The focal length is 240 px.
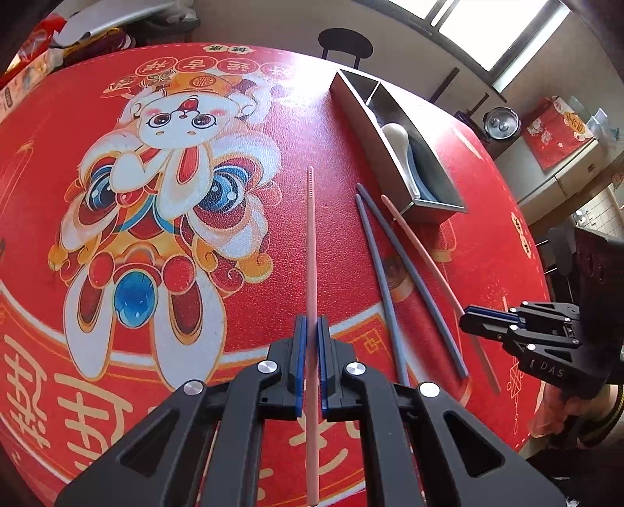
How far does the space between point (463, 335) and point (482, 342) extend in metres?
0.043

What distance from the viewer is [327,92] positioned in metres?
0.312

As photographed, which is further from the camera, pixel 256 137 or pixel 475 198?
pixel 475 198

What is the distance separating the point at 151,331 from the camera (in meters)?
0.125

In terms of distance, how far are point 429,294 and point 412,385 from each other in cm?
8.5

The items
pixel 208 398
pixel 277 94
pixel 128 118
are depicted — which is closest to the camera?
pixel 208 398

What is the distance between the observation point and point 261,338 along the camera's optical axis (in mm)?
148

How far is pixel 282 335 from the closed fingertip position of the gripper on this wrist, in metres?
0.033

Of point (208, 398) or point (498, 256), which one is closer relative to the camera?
point (208, 398)

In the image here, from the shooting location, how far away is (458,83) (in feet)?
3.143

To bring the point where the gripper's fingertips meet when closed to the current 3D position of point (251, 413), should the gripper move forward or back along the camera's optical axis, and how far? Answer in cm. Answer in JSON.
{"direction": "back", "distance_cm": 7.3}

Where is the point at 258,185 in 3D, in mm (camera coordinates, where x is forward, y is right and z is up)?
(196, -44, 64)

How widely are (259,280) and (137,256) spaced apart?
93 mm

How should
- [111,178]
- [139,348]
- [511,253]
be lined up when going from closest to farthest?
1. [139,348]
2. [111,178]
3. [511,253]

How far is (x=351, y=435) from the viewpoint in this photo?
0.448 feet

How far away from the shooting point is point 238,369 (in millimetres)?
135

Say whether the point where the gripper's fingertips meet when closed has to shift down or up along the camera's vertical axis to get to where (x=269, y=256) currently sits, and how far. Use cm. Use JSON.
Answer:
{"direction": "up", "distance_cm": 3.7}

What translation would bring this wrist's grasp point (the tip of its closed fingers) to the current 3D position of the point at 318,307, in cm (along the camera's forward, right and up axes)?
(3.9, 0.6, 0.0)

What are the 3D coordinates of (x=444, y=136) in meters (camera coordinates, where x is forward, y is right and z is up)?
(0.409, 0.290, 0.265)

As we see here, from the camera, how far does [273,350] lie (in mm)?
92

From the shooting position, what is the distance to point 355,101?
26.0 cm

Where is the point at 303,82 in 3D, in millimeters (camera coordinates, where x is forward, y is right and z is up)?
(308, -11, 283)

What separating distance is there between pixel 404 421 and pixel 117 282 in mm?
182

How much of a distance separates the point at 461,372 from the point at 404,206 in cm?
17.3

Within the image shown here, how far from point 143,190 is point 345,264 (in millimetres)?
181

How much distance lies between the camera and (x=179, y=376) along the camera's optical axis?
12.0 cm

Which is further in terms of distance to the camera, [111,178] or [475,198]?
[475,198]
